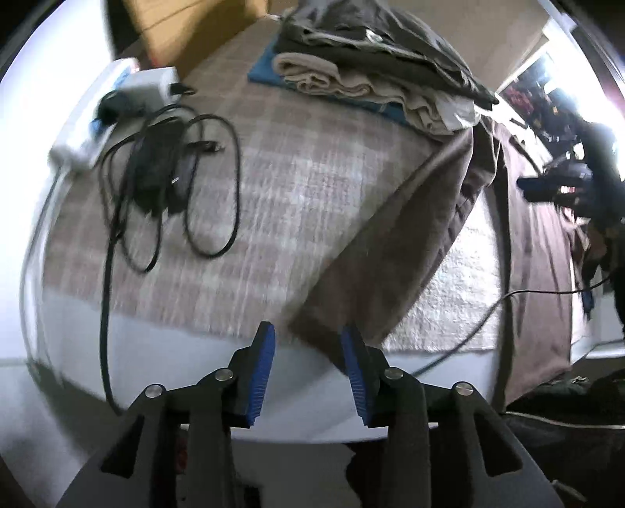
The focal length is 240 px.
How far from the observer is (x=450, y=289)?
20.1cm

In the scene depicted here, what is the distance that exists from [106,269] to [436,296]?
0.920 ft

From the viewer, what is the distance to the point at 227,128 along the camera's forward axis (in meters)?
0.182

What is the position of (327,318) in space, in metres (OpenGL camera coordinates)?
(0.012, -0.038, -0.166)

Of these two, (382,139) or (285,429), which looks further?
(382,139)

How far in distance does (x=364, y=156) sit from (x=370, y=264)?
106 mm

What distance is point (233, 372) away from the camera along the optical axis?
0.260 ft

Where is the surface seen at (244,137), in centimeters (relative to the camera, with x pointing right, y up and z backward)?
(-5.8, 11.1, -18.4)

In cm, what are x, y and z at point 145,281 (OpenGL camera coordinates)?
(-12.1, -1.3, -14.5)

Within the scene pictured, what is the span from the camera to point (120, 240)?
0.144 metres

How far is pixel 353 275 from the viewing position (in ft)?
0.574

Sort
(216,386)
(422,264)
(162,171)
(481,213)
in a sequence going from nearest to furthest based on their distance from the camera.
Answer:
1. (216,386)
2. (162,171)
3. (422,264)
4. (481,213)

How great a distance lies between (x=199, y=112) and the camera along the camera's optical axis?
0.179 m

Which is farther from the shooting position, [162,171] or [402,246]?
[402,246]

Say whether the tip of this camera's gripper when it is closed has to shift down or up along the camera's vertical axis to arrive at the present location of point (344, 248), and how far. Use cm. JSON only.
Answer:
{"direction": "up", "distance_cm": 4.7}

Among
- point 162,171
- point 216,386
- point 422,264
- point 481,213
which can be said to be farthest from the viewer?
point 481,213

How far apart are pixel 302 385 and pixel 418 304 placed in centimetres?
11.5

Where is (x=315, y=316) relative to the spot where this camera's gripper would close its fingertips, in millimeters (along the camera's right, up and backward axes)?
(4, -2, -35)

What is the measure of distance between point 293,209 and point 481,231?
0.222 meters

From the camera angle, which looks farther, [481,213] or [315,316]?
[481,213]

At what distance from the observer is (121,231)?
146mm

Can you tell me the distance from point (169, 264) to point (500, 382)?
36.1 centimetres

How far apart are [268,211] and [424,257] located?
12.7 centimetres

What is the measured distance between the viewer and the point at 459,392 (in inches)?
2.43

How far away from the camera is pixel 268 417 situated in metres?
0.145

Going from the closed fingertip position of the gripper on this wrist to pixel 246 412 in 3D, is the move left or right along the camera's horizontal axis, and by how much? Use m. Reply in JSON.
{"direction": "left", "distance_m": 0.020}

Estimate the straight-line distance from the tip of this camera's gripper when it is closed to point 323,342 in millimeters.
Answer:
40
